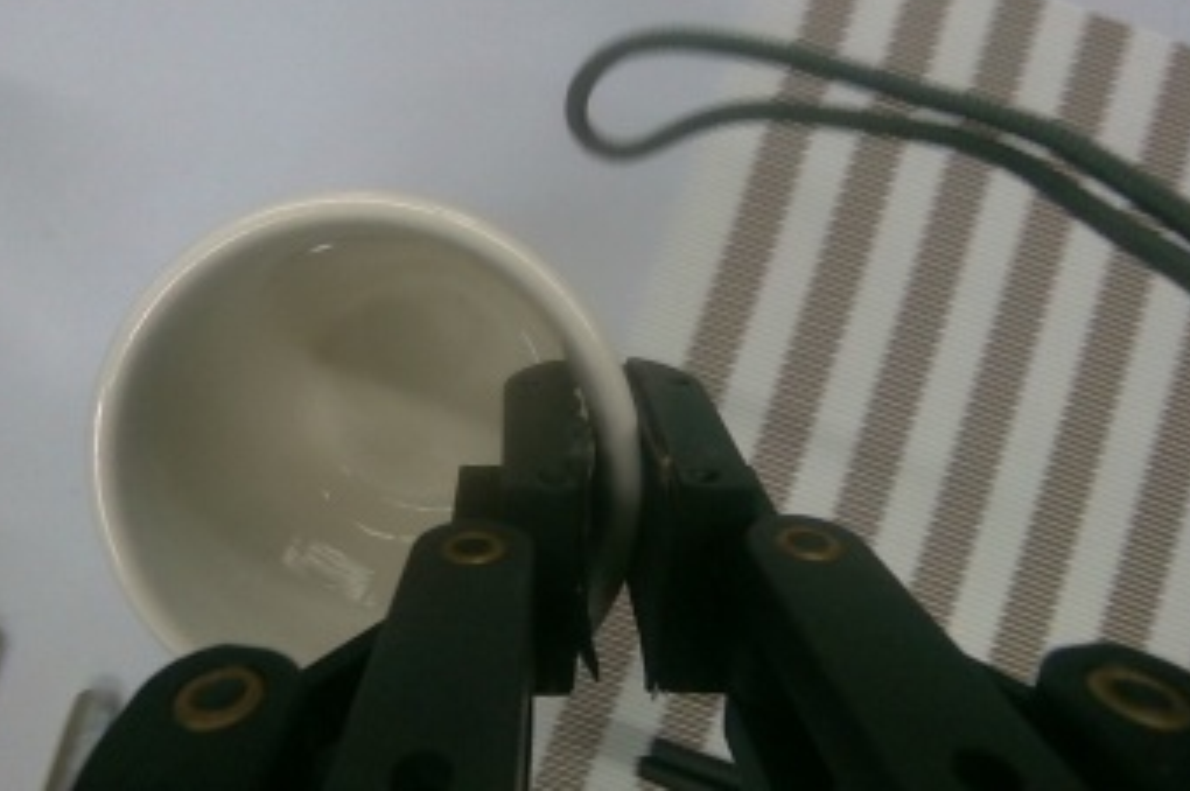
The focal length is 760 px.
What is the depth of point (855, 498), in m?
0.181
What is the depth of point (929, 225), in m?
0.187
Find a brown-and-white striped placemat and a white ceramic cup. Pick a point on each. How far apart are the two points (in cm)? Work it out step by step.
Brown-and-white striped placemat: pixel (988, 397), depth ≈ 18.3 cm
White ceramic cup: pixel (323, 344), depth ≈ 14.4 cm
Gap across the image ≈ 15.0 cm
Depth gap = 18.3 - 14.4 = 3.9 cm
Total distance = sqrt(gap across the image^2 + depth gap^2) = sqrt(15.0^2 + 3.9^2) = 15.5 cm
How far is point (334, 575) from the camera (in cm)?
14.2
